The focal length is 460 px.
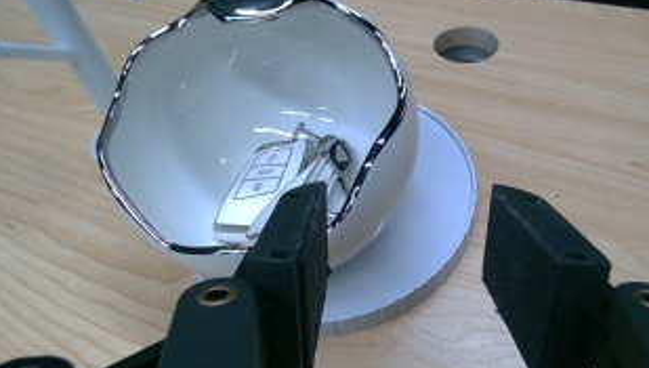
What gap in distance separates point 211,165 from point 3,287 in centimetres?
14.1

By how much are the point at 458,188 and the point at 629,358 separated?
189 mm

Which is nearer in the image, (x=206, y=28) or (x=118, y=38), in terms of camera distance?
(x=206, y=28)

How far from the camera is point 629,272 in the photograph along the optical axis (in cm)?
20.9

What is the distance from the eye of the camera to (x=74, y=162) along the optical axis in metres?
0.337

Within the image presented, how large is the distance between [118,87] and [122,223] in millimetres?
107

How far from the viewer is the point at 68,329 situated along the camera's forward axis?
0.249 m

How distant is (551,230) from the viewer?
80 millimetres

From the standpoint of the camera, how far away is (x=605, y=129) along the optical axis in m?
0.270

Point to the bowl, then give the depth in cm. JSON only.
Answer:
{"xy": [244, 91], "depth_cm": 25.2}

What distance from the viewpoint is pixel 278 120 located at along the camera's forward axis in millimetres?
257

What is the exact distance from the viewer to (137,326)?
0.791ft

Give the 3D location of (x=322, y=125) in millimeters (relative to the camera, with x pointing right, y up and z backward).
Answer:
(0, 32, -251)

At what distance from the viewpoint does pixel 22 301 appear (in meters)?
0.266

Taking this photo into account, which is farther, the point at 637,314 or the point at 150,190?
the point at 150,190

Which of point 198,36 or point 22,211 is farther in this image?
point 22,211

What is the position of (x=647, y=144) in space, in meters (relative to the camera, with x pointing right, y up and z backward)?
(0.195, 0.024, -0.256)

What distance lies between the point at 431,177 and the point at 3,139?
325 millimetres
